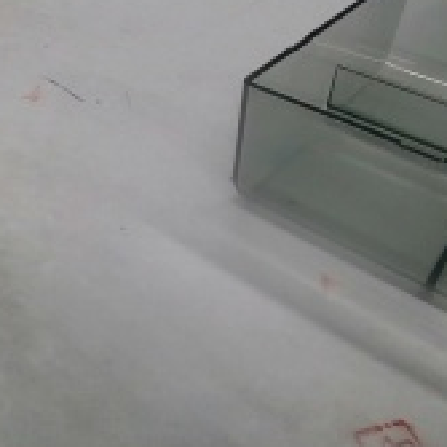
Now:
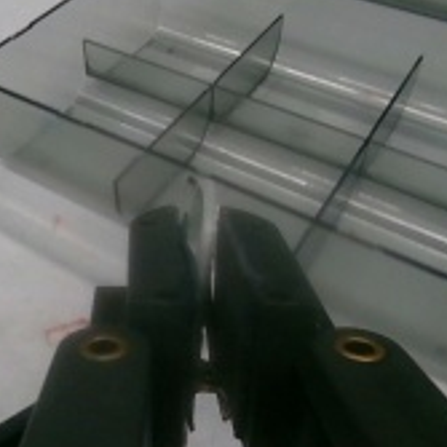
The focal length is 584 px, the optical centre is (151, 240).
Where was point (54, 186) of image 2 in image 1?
[309, 236]
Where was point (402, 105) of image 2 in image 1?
out of view
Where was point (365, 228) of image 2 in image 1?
out of view
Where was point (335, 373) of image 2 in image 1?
on the gripper
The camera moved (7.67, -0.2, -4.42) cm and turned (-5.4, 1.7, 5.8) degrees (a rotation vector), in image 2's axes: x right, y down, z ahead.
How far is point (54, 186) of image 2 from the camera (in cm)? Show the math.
In image 1: (309, 236)
Lens distortion: small
Corrected for the turn = (309, 236) rotated by (5.4, -1.7, -5.8) degrees = (288, 166)
Parallax in x = 288 - 54 = 234 px
Pixels from centre = 288 - 151 = 137 px
Depth = (focal length * move right - pixels from centre * move ahead) / parallax = (584 * 7.67 - 137 * (-4.42)) / 234 = (4479.28 - (-605.54)) / 234 = 5084.82 / 234 = 21.7 cm
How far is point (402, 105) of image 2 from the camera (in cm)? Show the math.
In image 1: out of view, so can't triangulate
Estimated depth ≈ 22.2 cm
